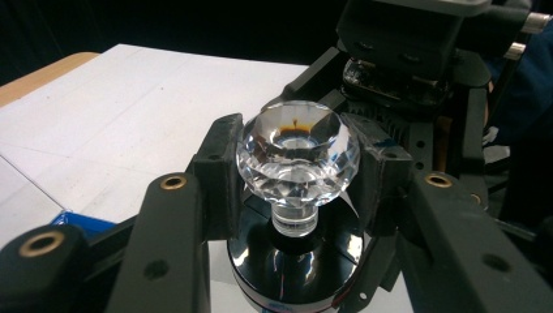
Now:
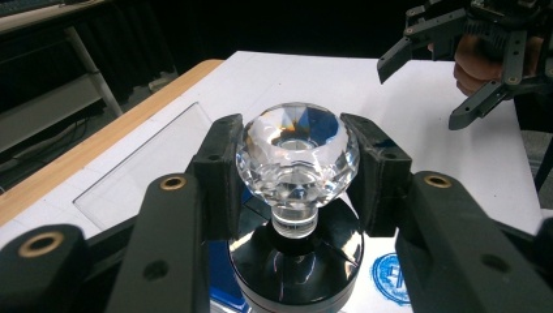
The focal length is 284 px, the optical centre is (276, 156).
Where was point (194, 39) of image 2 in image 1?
[88, 27]
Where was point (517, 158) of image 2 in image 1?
hidden
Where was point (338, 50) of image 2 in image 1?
[250, 51]
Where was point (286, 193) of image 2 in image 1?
moved
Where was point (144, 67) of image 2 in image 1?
[27, 55]
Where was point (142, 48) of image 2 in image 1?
[24, 32]
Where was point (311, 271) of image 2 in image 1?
moved
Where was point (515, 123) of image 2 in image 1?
hidden
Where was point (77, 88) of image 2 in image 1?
out of view
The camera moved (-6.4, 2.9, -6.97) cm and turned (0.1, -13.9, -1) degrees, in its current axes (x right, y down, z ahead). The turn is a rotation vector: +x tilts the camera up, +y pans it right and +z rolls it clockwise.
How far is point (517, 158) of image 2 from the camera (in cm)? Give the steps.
Same point in image 1: hidden, so can't triangulate
Depth ≈ 29.1 cm
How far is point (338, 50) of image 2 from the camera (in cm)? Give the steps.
Same point in image 1: (250, 51)
Lens distortion: small
Without the rotation = (250, 51) rotated by (-0.1, 13.9, 1) degrees = (321, 51)
Shift in x = 321 - 338 = -17 px
Pixels from centre = 321 - 276 = 45 px
Depth = (focal length * move right - pixels from centre * move ahead) / shift = (284 * (-6.4) - 45 * (-6.97)) / (-17) = (-1817.6 - (-313.65)) / (-17) = -1503.95 / (-17) = 88.5 cm
